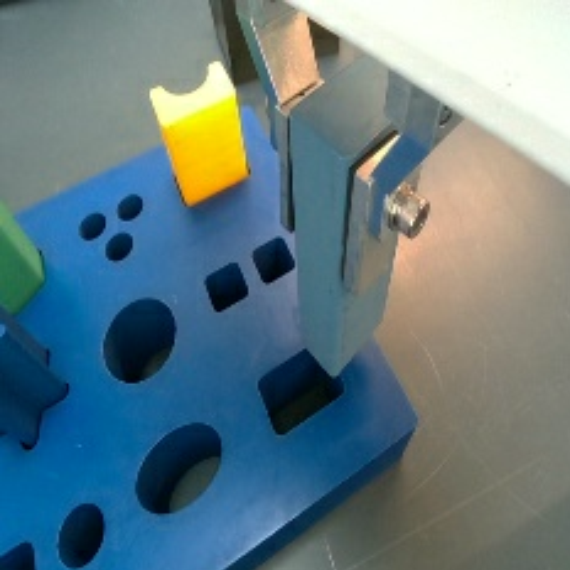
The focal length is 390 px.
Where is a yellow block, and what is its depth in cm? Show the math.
Location: (200, 141)
Edges: (165, 146), (239, 121)
Apparent size = √((239 - 165)² + (146 - 121)²) = 78 px
Actual size ≈ 4.9 cm
Depth = focal length × actual size / apparent size = 390 × 4.9 / 78 = 24.5 cm
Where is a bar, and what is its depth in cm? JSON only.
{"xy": [327, 271], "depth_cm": 15.2}
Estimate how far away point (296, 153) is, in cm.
12.9
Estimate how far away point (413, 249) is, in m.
0.313
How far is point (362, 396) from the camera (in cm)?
21.2
